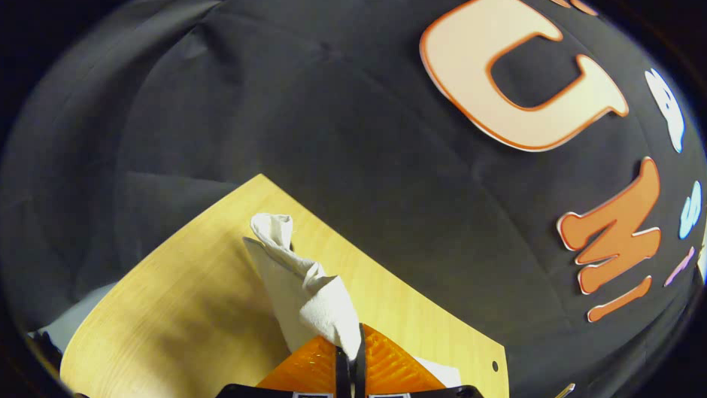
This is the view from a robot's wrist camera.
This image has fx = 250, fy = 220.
> From this vantage point, how far off is point 487,259, in mm? No need to be exact. Number only.
481
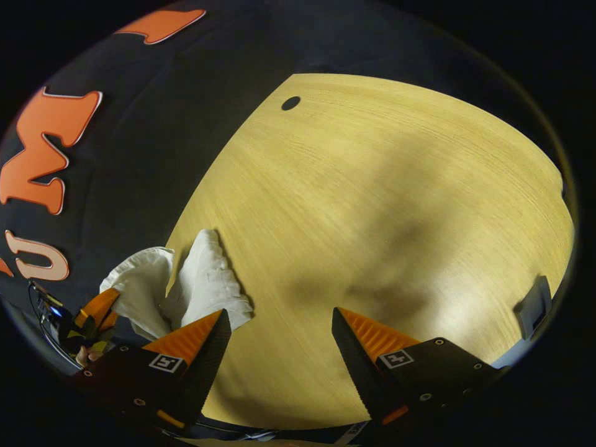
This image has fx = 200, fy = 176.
> From this vantage point, how far off is point 279,206, in mm? No need to be exact. Number only.
333
